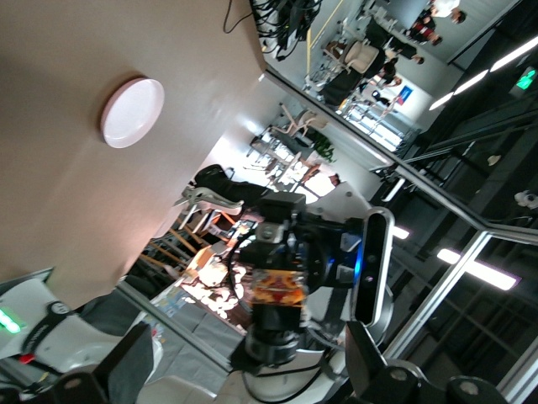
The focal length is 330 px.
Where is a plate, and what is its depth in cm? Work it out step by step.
Location: (133, 108)
Edge pixels: (104, 139), (160, 83)
Apparent size = √((160 - 104)² + (139 - 83)²) = 79 px
Physical size ≈ 18.7 cm
Distance from the camera = focal length × physical size / apparent size = 330 × 18.7 / 79 = 78.1 cm
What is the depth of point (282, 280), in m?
0.293
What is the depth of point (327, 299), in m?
0.328
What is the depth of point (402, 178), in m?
1.317
